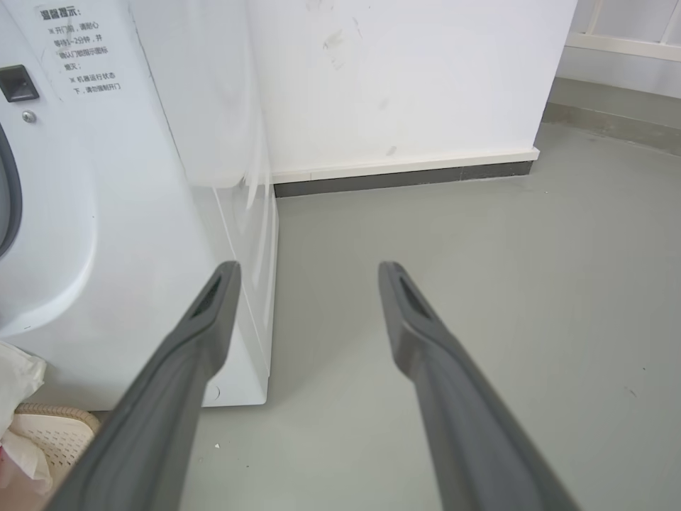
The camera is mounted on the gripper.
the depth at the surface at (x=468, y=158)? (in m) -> 0.911m
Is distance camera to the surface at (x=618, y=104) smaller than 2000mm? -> yes
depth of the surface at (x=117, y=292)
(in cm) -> 31.6cm
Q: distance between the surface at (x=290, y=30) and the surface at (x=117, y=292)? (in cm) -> 63.3cm
